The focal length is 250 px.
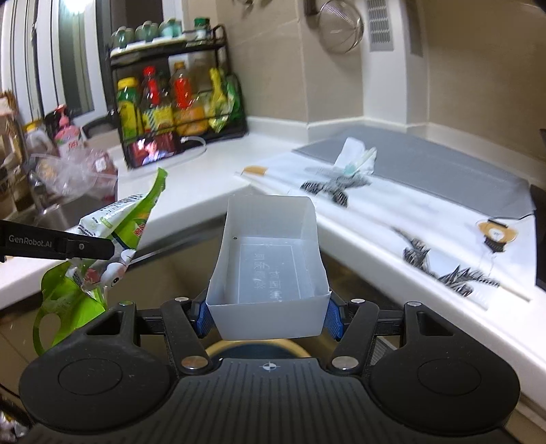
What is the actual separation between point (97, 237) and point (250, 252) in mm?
137

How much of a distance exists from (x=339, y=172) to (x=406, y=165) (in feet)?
0.52

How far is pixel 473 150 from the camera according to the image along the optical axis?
52.9 cm

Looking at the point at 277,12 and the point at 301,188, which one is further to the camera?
the point at 277,12

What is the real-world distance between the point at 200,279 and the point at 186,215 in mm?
140

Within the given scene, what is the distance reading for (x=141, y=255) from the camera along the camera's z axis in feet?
1.26

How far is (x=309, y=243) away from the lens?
174 millimetres

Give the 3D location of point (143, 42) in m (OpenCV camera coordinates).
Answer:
(-0.389, -0.564, 0.550)

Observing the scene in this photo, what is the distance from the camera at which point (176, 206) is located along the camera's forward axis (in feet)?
1.30

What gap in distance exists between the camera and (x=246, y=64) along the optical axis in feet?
2.29

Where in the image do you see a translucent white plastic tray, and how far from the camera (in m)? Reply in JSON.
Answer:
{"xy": [270, 270], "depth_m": 0.168}

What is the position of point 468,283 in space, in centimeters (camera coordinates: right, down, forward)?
(17.6, 5.0, 17.5)

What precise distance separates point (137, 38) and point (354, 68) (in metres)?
0.66

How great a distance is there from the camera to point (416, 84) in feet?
1.78

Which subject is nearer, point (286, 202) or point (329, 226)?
point (286, 202)

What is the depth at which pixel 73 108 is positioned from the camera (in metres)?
0.70

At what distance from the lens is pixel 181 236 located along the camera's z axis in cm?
41.2

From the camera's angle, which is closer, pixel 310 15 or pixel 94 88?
pixel 310 15
